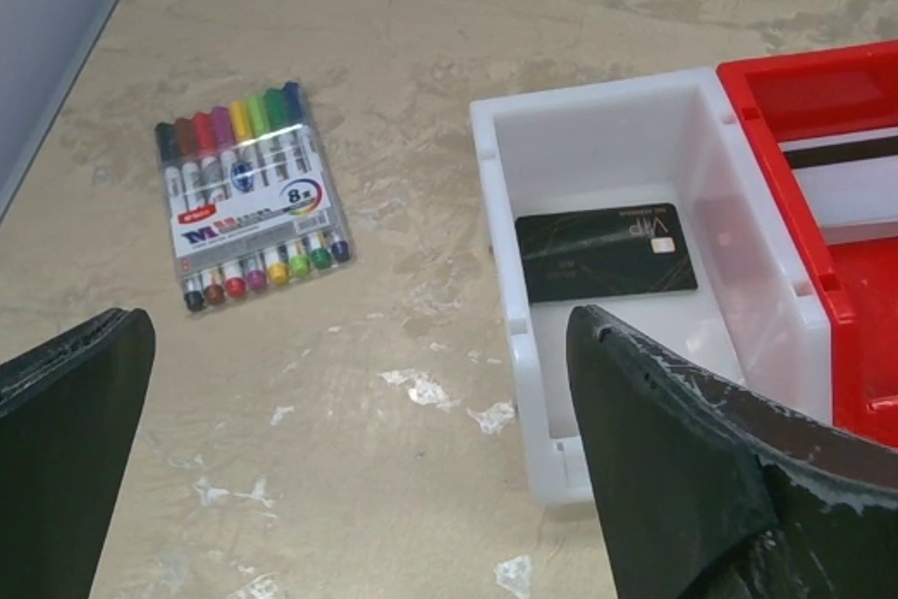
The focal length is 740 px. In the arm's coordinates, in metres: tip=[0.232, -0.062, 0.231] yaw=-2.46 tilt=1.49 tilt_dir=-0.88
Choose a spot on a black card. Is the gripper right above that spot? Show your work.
Black card: at (609, 252)
Going straight down, the gripper lands at: (455, 562)
Error right in the picture ≈ 0.090 m
Error up in the picture ≈ 0.144 m
Picture right, in the arm's axes = (cos(yaw), sin(yaw)) = (cos(-2.46), sin(-2.46)) = (-0.777, -0.630)
Picture up, in the arm's axes = (-sin(yaw), cos(yaw)) = (0.630, -0.777)
Move = error right × picture right + error up × picture up = 0.090 × (-0.777, -0.630) + 0.144 × (0.630, -0.777) = (0.021, -0.169) m
Target = tip + move = (0.232, -0.062) + (0.021, -0.169) = (0.253, -0.231) m
Distance to move = √(0.021² + (-0.169)²) = 0.170 m
Lined up (within 0.02 m)? 0.170 ≥ 0.02, so no
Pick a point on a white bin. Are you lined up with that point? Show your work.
White bin: at (633, 140)
Going straight down, the gripper lands at: (455, 562)
Error right in the picture ≈ 0.105 m
Error up in the picture ≈ 0.184 m
Picture right, in the arm's axes = (cos(yaw), sin(yaw)) = (cos(-2.46), sin(-2.46)) = (-0.777, -0.630)
Picture up, in the arm's axes = (-sin(yaw), cos(yaw)) = (0.630, -0.777)
Move = error right × picture right + error up × picture up = 0.105 × (-0.777, -0.630) + 0.184 × (0.630, -0.777) = (0.034, -0.209) m
Target = tip + move = (0.232, -0.062) + (0.034, -0.209) = (0.266, -0.271) m
Distance to move = √(0.034² + (-0.209)²) = 0.212 m
Lined up (within 0.02 m)? 0.212 ≥ 0.02, so no
